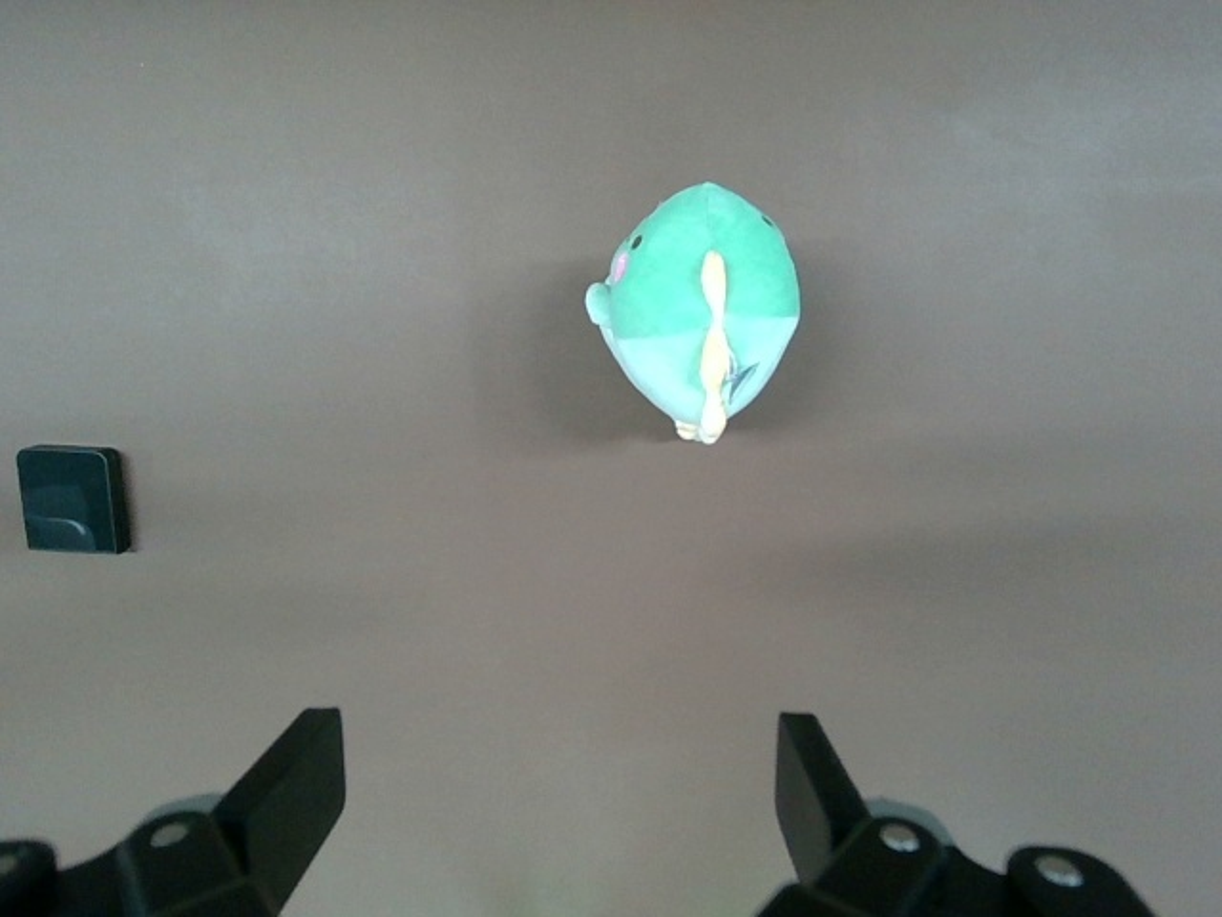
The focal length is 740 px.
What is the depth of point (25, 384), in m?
0.57
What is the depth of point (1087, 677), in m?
0.60
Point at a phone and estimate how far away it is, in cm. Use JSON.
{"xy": [73, 497], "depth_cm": 57.6}
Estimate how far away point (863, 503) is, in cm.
57.2
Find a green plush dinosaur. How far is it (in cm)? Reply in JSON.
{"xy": [701, 306], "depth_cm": 36.6}
